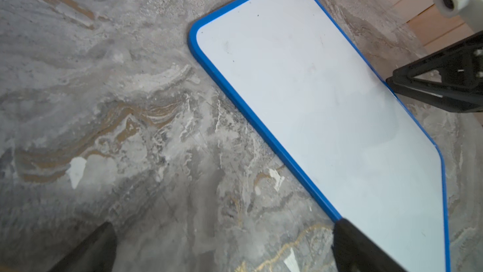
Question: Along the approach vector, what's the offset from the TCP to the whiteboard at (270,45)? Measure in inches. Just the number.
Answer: 5.8

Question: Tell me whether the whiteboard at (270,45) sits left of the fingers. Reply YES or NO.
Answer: NO

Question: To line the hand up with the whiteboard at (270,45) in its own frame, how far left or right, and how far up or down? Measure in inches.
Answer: 1.7 to the right; 1.5 up

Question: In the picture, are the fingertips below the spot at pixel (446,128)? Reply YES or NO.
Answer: YES

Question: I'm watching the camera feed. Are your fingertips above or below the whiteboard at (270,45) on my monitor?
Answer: below

